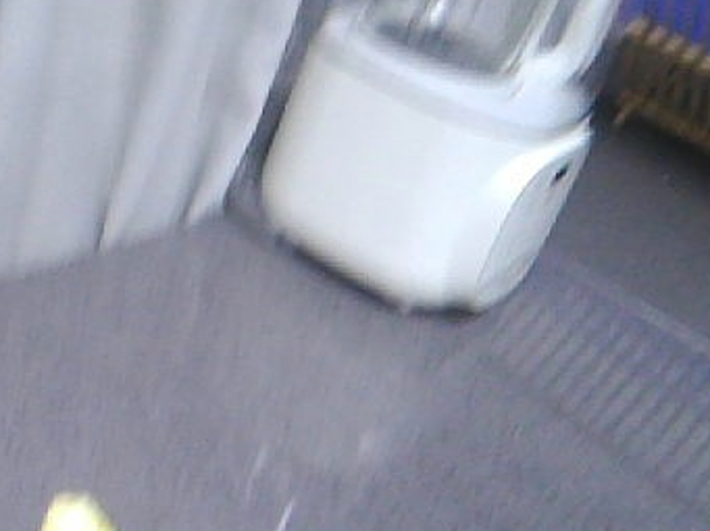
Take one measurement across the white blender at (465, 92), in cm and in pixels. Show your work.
Real size ~ 21.7 cm
Edges: (316, 34), (588, 140)
Size in pixels = sqrt((588 - 316)**2 + (140 - 34)**2) = 292 px
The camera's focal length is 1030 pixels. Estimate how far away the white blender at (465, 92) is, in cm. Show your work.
Depth = focal length * real size / size in pixels = 1030 * 21.7 / 292 = 76.5 cm
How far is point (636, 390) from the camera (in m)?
0.817
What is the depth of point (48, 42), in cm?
60.0
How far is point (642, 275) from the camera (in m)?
1.000
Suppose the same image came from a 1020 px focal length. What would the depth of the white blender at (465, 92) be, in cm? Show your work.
Depth = focal length * real size / size in pixels = 1020 * 21.7 / 292 = 75.8 cm
